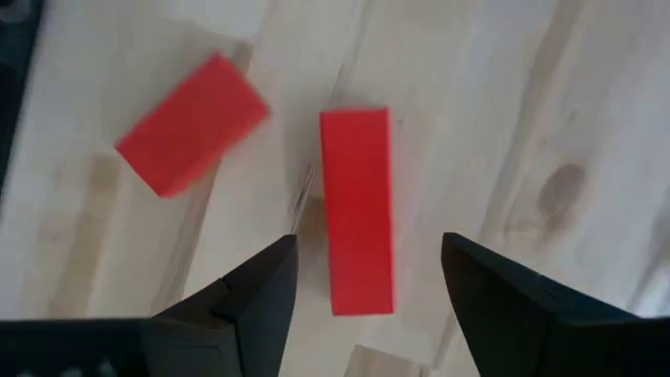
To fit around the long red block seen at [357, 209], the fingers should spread 2.7 centimeters.
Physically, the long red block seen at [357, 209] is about 8.7 centimeters in length.
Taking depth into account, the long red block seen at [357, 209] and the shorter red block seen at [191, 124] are 8.1 centimeters apart.
